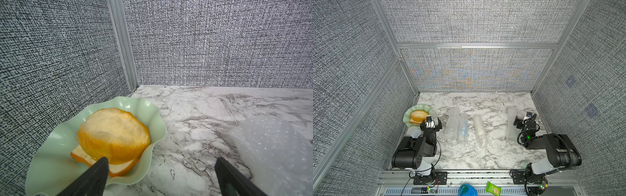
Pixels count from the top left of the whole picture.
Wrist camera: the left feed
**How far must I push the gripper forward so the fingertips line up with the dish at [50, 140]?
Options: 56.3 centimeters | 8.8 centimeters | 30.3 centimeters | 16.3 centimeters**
8.8 centimeters

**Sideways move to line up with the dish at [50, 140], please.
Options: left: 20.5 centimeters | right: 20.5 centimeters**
left: 20.5 centimeters

